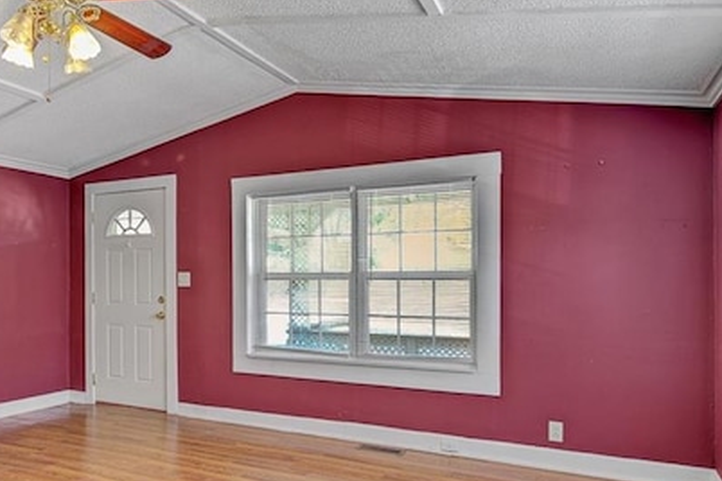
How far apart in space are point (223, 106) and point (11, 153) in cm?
189

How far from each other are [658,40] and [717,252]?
4.02 ft

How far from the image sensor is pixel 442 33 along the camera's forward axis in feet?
10.4

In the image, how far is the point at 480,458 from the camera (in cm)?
390

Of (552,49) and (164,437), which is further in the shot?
(164,437)

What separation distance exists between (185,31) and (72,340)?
11.4ft

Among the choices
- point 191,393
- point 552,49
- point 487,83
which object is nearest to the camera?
point 552,49

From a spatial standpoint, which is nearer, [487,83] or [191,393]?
[487,83]

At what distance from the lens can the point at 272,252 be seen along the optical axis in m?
4.73

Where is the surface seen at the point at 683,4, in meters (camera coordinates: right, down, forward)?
(1.26, -0.92, 2.60)

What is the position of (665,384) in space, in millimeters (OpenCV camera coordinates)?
(1733, 845, 3594)

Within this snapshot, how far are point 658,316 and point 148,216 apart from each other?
3981 mm

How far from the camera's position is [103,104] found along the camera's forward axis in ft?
13.7

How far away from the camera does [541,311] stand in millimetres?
3865

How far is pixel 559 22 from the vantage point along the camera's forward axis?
290 cm

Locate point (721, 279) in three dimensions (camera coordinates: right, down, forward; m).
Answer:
(1.87, 0.22, 3.36)

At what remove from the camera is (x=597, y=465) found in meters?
3.67

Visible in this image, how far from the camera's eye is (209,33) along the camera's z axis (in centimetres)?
336

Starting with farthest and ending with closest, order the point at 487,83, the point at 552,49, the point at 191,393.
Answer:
the point at 191,393, the point at 487,83, the point at 552,49

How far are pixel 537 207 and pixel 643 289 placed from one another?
2.53 feet

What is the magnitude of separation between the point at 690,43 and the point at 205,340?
377 cm

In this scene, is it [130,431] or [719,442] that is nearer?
[719,442]

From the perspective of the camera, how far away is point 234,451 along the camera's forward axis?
3915mm
